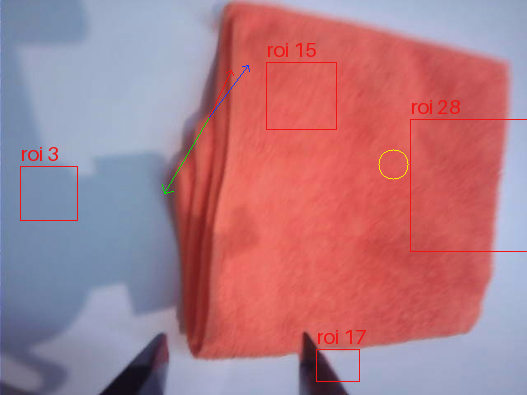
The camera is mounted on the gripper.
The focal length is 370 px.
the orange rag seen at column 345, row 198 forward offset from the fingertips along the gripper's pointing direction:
0.090 metres
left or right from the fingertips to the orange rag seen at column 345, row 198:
right
